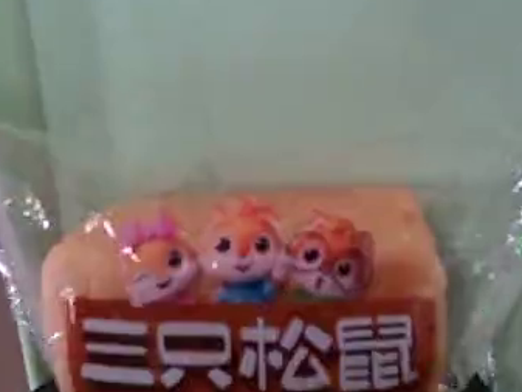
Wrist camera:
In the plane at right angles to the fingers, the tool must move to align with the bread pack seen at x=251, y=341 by 0mm to the left and 27mm up.
